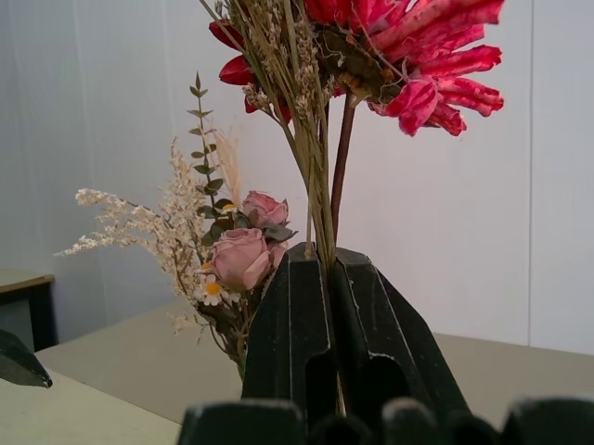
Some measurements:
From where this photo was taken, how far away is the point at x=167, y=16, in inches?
31.2
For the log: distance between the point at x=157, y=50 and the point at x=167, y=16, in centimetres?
7.5
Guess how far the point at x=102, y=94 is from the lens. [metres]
0.907
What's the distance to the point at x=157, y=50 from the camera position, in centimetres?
81.9
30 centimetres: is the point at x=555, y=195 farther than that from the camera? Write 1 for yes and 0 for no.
1
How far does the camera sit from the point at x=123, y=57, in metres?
0.863
